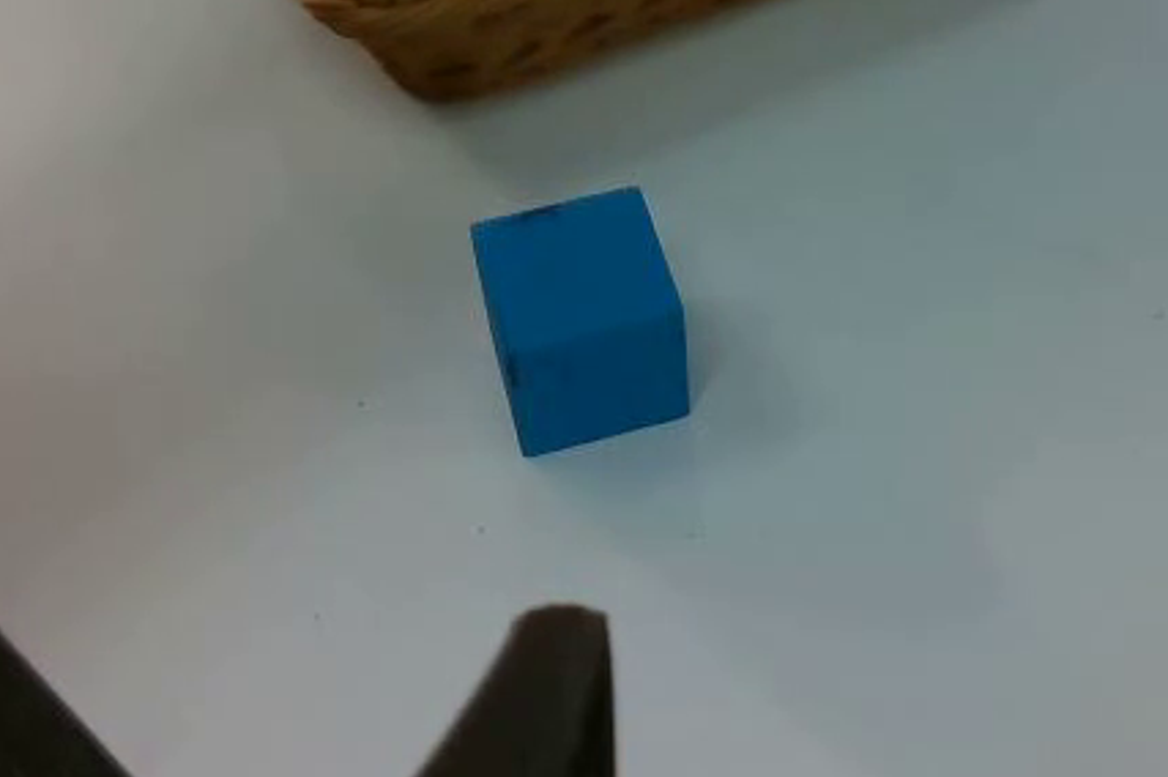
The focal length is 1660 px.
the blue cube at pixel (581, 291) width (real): 2 inches
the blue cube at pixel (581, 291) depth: 18 inches
